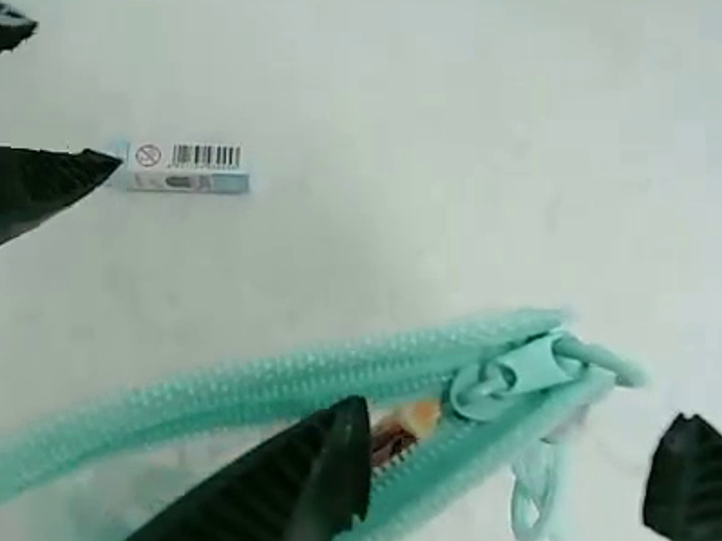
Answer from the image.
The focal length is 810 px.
The spot at pixel <415, 116> lies at roughly 387 mm from the camera.
The camera sees the spot at pixel <85, 252> at a depth of 351 mm.
From where the picture was taken, the spot at pixel <563, 246> is about 370 mm away.
The distance from the camera to the spot at pixel <540, 270> is 365 mm.
The z-distance from the camera to the spot at pixel <592, 225> is 375 mm.
